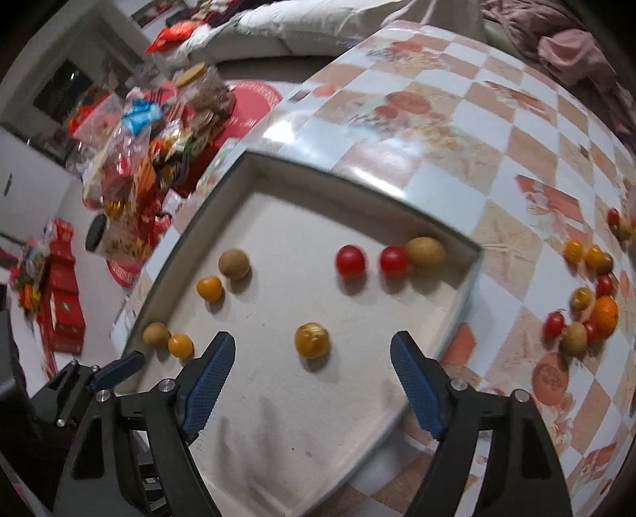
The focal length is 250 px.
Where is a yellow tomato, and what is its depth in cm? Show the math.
Pixel: (312, 341)
Edge pixels: (308, 322), (316, 360)
Span in pixels = sqrt((316 - 308)^2 + (360 - 322)^2) = 39 px
Physical span: about 2.5 cm
Depth = focal length * physical span / span in pixels = 250 * 2.5 / 39 = 16.0 cm
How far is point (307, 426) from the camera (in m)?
0.15
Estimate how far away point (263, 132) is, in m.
0.25
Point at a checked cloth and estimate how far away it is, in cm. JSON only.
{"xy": [456, 131], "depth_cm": 18.1}
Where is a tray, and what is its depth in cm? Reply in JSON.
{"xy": [278, 437], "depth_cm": 15.0}
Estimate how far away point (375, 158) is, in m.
0.20
